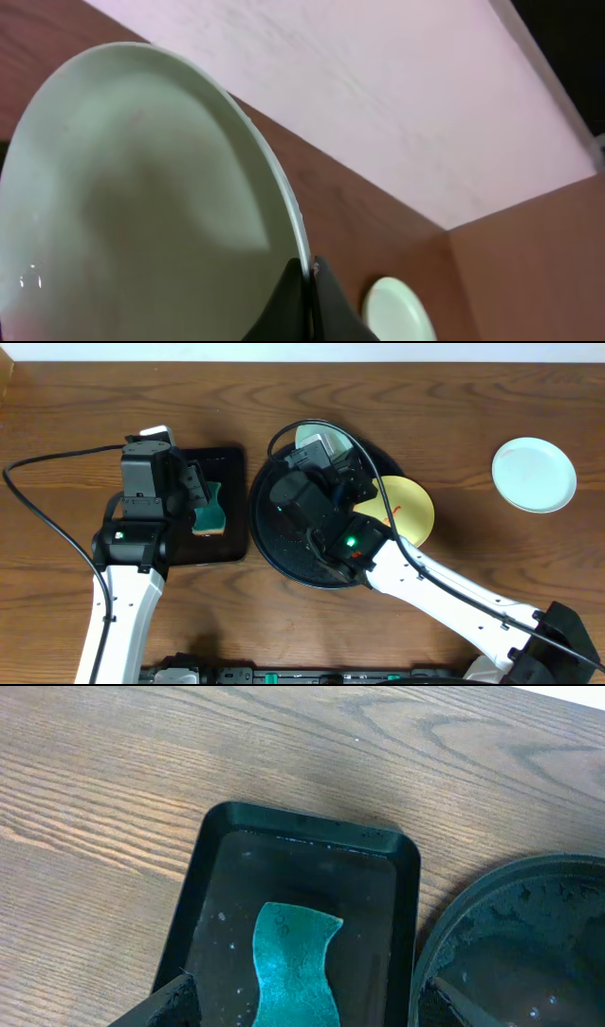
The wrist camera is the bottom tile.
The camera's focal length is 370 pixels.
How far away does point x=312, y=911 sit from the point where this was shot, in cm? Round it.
29 cm
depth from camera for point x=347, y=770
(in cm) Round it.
39 cm
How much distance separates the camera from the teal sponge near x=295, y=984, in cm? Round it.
27 cm
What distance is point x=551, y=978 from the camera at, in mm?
313 mm
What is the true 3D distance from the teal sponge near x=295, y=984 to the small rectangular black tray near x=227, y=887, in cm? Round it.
11 cm
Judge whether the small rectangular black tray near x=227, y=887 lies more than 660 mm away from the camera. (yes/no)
no
